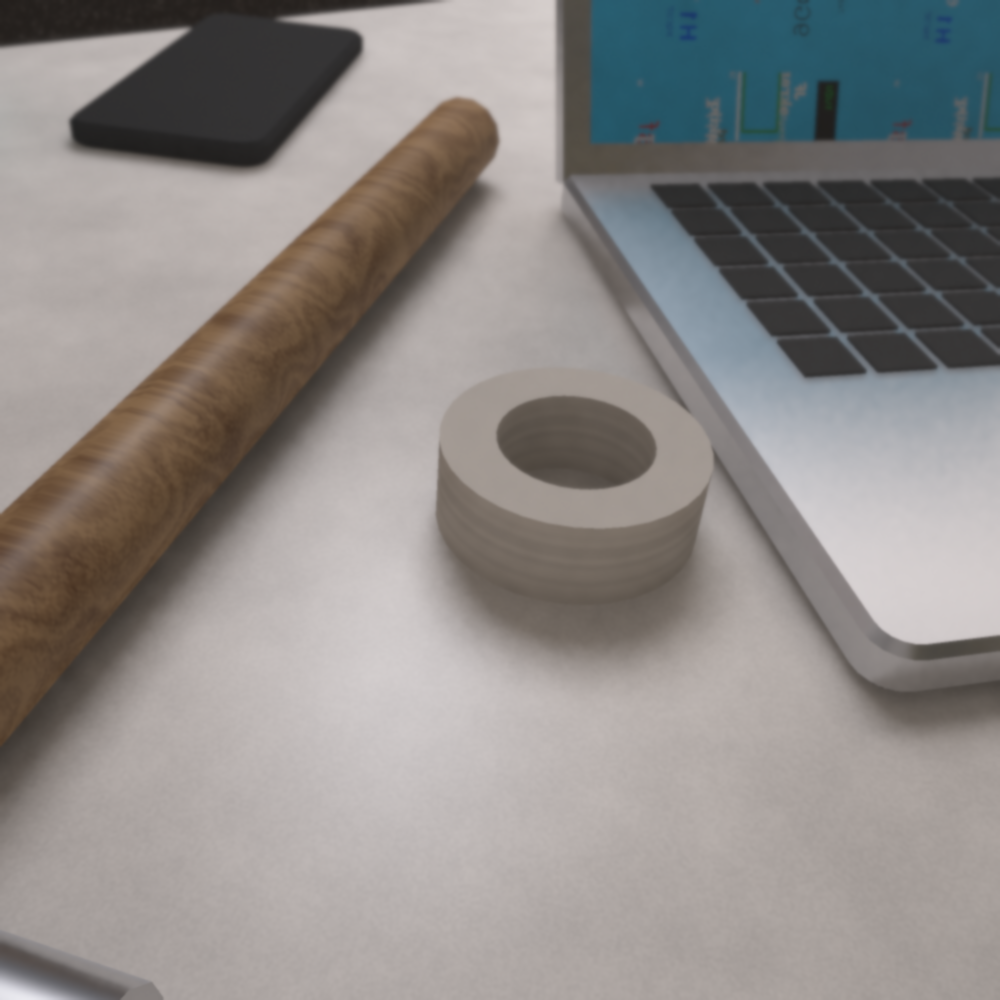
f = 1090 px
The distance from the camera to the spot at column 299, row 606 is 20.1 cm.
Comparing the spot at column 989, row 24 and the spot at column 198, row 440, the smaller distance from the camera belongs to the spot at column 198, row 440.
The spot at column 680, row 297 sits 28.3 cm from the camera.
The z-distance from the camera to the phone at column 220, row 91 is 38.9 cm.
